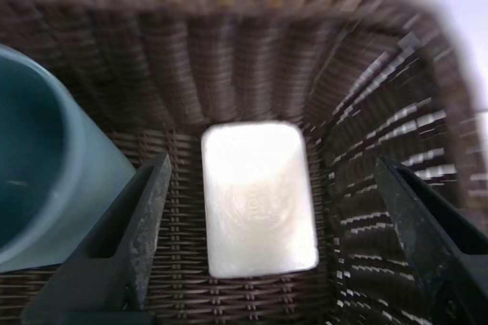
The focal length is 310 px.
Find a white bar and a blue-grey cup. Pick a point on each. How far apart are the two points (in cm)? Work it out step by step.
White bar: at (258, 200), depth ≈ 17.2 cm
Blue-grey cup: at (5, 157), depth ≈ 14.3 cm
Offset in the image plane ≈ 12.2 cm
Depth offset = 17.2 − 14.3 = 2.9 cm
Straight-line distance = √(offset in the image plane² + depth offset²) = √(12.2² + 2.9²) = 12.5 cm
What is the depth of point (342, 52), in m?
0.150
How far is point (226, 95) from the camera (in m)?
0.184
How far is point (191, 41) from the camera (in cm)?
14.4
